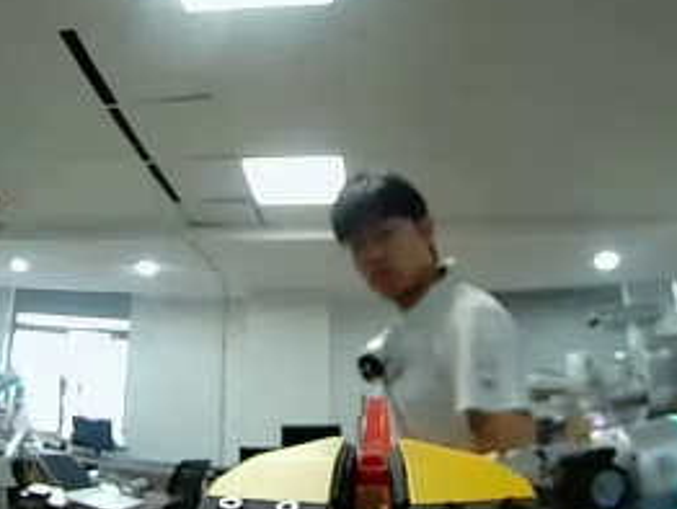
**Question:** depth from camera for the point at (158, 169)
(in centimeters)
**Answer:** 320.5 cm

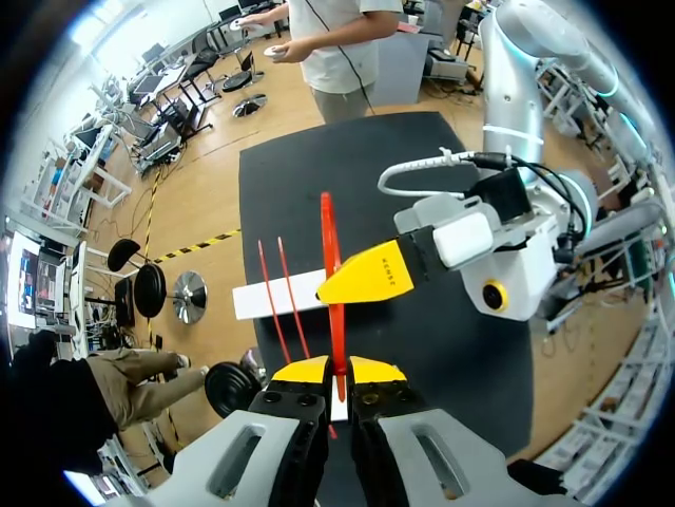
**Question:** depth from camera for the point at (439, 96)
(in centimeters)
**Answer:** 161.4 cm

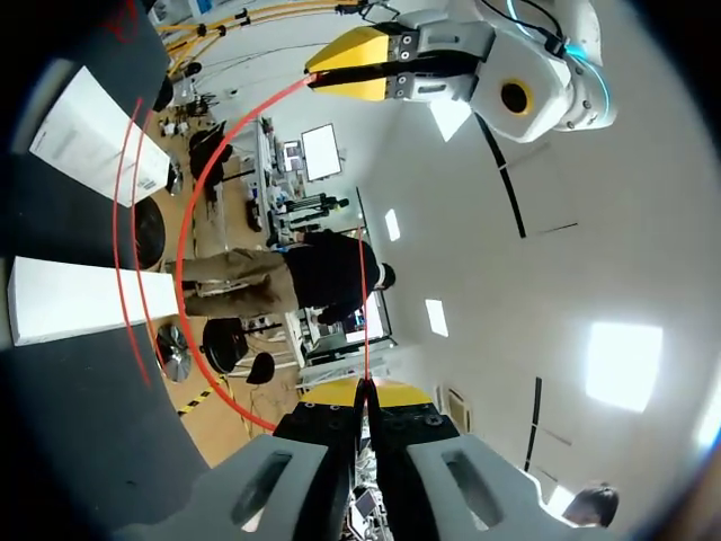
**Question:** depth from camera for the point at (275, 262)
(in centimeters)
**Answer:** 126.6 cm

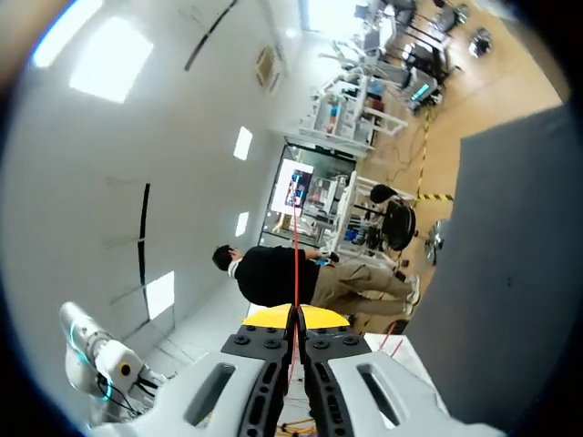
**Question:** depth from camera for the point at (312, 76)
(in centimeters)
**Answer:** 380.7 cm

